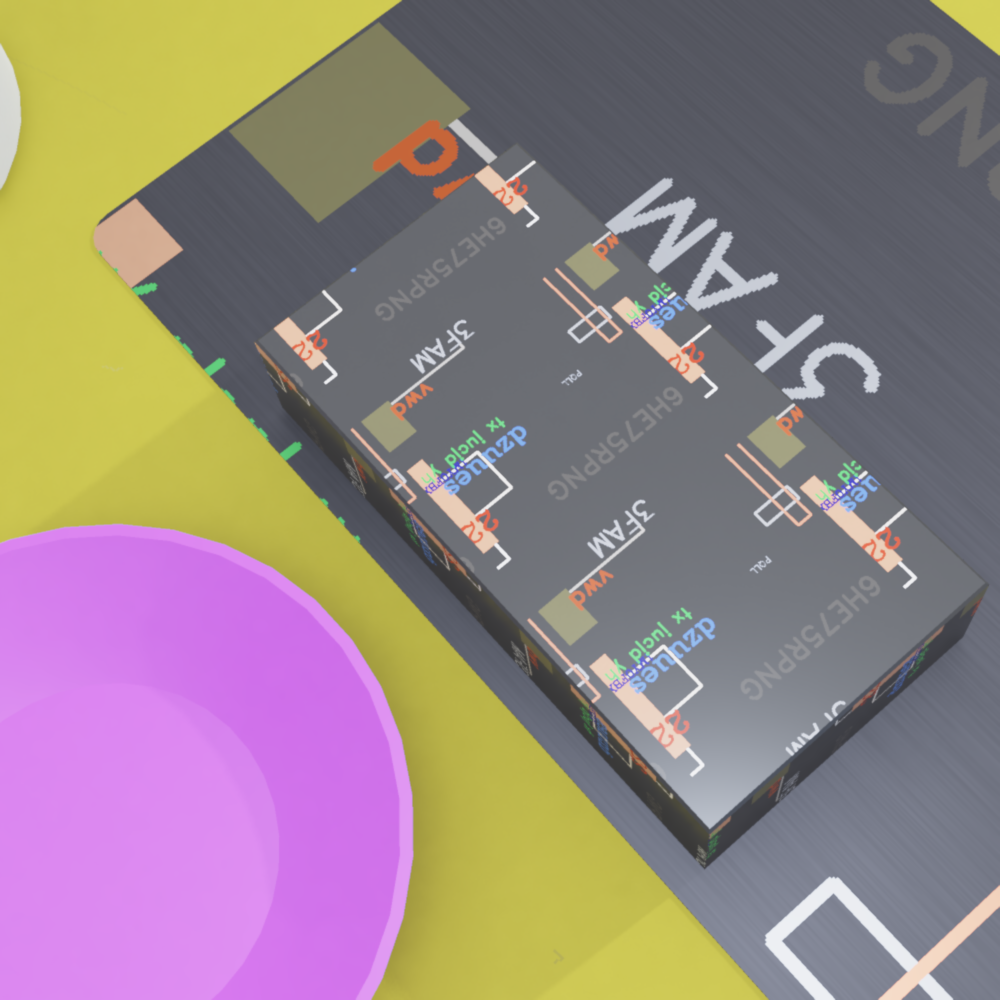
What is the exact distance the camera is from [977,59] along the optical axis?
1.659 ft

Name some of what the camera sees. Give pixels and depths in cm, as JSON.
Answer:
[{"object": "box", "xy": [620, 498], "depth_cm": 41.8}]

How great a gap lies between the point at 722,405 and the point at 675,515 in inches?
1.22

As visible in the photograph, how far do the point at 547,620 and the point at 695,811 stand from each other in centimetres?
5.6

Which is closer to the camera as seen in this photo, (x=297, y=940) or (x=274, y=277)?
(x=297, y=940)

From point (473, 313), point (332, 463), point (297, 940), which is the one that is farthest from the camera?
point (332, 463)

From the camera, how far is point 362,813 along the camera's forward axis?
0.41 metres

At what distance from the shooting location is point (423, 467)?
0.42m

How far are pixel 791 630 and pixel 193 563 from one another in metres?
0.15

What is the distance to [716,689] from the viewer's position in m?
0.40

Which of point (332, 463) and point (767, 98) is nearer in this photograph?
point (332, 463)

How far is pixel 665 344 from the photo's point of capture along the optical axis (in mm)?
433

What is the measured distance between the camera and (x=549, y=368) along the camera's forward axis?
43.3cm

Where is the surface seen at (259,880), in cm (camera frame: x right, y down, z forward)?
(-5.8, 9.2, 42.4)

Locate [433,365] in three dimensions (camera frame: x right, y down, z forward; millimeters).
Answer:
(-16, -33, 436)

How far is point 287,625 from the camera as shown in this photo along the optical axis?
43.2 centimetres

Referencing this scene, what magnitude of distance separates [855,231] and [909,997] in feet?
0.67

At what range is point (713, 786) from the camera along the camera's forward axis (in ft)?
1.27
